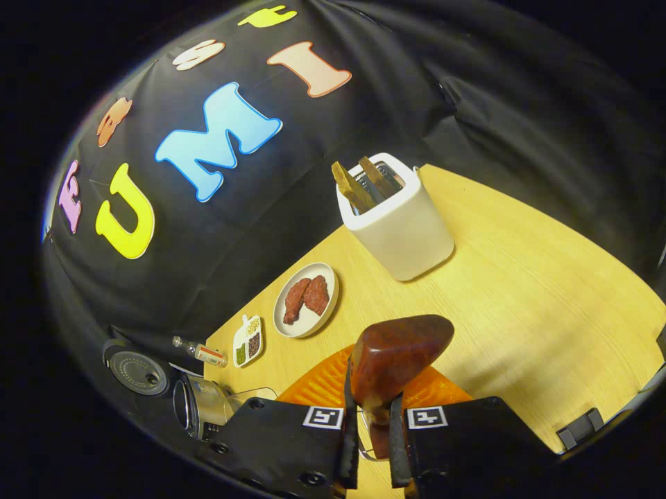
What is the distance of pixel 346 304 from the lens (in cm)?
42.7

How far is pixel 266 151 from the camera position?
0.61 metres

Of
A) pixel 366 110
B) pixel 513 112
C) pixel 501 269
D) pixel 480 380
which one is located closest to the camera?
pixel 480 380

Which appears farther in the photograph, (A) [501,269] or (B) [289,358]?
(B) [289,358]

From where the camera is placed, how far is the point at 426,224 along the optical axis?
0.909 ft

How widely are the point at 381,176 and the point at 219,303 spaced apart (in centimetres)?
82.4

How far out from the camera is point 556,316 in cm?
15.4

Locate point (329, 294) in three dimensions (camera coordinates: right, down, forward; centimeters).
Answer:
(-1.0, 10.7, 46.9)

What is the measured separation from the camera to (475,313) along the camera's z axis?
0.805 feet

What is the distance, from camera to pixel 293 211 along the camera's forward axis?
2.347ft

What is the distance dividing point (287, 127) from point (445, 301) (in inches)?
26.49

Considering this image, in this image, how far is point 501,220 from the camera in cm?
30.0

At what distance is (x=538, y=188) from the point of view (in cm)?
44.2

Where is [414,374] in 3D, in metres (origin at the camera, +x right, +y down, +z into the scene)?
(0.027, 0.051, 0.064)

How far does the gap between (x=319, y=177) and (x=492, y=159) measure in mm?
571

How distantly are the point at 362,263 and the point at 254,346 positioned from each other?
0.38 metres

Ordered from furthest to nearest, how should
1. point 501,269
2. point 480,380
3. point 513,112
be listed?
point 513,112, point 501,269, point 480,380

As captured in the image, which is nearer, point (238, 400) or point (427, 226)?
point (427, 226)

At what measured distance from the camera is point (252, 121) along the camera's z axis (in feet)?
1.80

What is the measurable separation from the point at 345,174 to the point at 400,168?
0.272 feet

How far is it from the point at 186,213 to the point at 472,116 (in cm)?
99.0

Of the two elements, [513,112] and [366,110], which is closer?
[513,112]

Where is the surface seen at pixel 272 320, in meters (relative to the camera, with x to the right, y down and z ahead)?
(-0.171, 0.214, 0.566)
